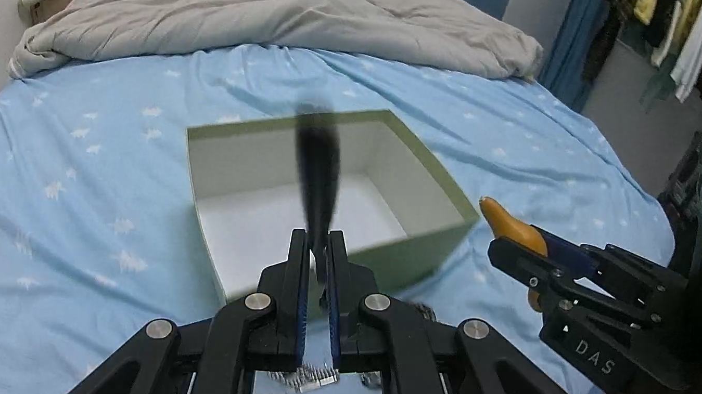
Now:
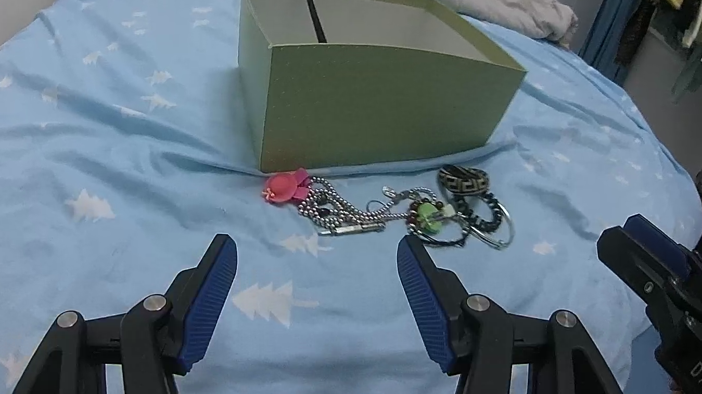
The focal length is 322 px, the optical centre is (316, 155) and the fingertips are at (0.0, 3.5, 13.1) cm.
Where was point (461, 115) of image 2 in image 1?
[412, 255]
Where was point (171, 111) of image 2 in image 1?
[140, 275]
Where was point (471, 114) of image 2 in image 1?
[423, 252]
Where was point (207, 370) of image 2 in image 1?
out of view
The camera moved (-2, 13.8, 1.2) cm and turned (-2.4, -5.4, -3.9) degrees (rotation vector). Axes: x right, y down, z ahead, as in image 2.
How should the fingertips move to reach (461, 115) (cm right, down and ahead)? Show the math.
In image 1: (412, 255)
Lens distortion: too large to triangulate
Estimated depth ~ 26.6 cm
Right of the camera ~ 13.0 cm
Down from the camera ~ -3.6 cm
Offset = (right, down, depth) - fingertips = (13.0, -3.6, 26.6) - (0.0, 3.5, 13.1) = (13.0, -7.1, 13.5) cm
Between the fingers? no
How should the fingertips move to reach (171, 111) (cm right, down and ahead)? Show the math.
In image 1: (140, 275)
Lens distortion: too large to triangulate
Estimated depth ~ 27.9 cm
Right of the camera ~ -13.7 cm
Down from the camera ~ -4.1 cm
Offset = (right, down, depth) - fingertips = (-13.7, -4.1, 27.9) - (0.0, 3.5, 13.1) = (-13.7, -7.6, 14.8) cm
Between the fingers? no
